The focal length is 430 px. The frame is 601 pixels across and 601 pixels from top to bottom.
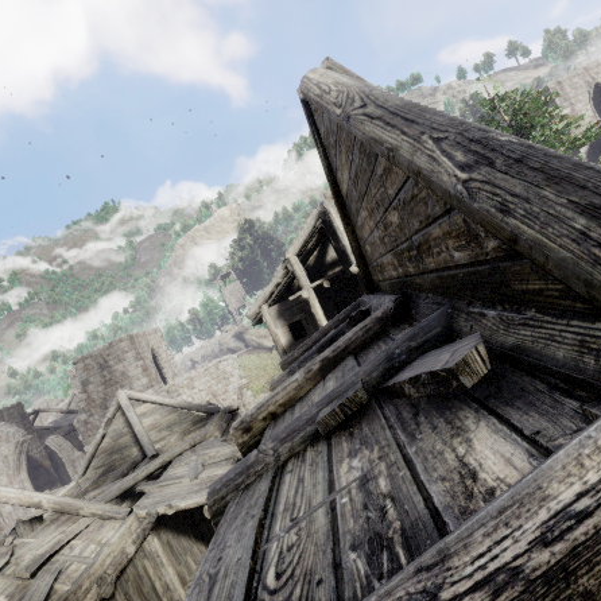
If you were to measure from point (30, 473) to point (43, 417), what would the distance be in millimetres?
45467

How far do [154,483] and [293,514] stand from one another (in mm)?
14639

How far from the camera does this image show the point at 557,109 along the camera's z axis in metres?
19.5

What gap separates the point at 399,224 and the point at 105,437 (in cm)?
2380

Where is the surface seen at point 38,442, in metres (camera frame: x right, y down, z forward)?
(-21.63, 11.65, 37.14)

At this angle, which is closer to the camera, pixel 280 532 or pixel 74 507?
pixel 280 532

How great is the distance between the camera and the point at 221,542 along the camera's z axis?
2.58m

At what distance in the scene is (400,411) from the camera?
2.58 m

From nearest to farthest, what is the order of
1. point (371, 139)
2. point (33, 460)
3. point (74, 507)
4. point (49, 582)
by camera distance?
point (371, 139), point (49, 582), point (74, 507), point (33, 460)

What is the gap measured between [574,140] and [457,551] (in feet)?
67.5

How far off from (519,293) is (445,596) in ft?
4.87

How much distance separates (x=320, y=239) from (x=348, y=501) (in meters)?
21.1

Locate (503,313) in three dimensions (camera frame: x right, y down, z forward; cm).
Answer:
(110, 6, 230)

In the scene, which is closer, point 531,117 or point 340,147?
point 340,147

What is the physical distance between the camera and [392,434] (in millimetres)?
2373

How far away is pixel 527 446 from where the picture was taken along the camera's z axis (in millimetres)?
1520

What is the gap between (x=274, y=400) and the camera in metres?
5.13

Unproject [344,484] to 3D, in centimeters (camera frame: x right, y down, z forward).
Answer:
(23, 93, 225)

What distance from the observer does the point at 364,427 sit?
275cm

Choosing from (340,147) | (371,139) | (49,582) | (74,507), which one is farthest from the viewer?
(74,507)

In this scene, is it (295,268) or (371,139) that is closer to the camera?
(371,139)

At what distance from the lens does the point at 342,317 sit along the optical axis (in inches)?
375

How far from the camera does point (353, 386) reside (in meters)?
3.26
